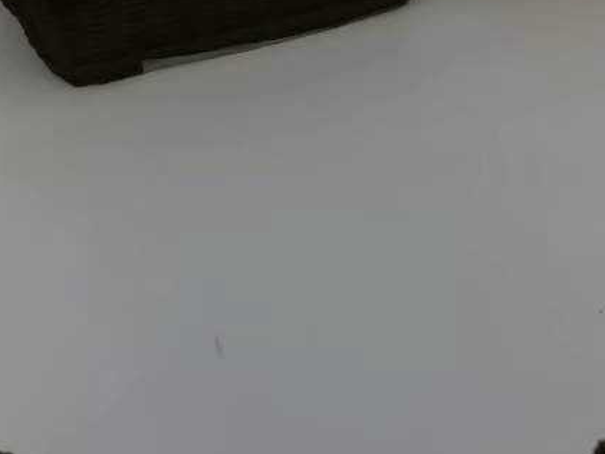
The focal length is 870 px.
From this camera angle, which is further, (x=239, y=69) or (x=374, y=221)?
(x=239, y=69)

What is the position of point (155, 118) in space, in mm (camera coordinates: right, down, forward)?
(-88, -65, 521)

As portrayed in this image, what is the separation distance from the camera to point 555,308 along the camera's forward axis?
0.434 m

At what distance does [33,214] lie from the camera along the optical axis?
1.545ft

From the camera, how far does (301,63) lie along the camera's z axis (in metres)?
0.553

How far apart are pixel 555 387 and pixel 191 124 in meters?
0.252

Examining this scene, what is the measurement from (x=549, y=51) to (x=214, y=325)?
11.27 inches

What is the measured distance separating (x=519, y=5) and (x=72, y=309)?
356mm

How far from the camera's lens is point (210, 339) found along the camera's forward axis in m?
0.421

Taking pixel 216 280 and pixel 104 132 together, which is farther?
pixel 104 132

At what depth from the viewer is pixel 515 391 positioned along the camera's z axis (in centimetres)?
40.4

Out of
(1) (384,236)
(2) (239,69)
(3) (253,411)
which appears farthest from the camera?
(2) (239,69)

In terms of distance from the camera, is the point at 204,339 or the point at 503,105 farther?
the point at 503,105

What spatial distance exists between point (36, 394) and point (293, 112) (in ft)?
0.738

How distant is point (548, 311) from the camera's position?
0.434 meters

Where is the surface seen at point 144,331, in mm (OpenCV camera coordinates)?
(-77, 51, 423)

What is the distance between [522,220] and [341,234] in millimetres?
97

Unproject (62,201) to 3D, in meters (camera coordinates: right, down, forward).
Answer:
(-0.132, -0.014, 0.477)

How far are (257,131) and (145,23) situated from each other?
90 millimetres

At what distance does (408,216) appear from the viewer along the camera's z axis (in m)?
0.473

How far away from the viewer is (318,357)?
41.5cm

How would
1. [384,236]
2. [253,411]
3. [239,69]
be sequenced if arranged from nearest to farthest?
[253,411] < [384,236] < [239,69]

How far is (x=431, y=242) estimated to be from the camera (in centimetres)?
46.1
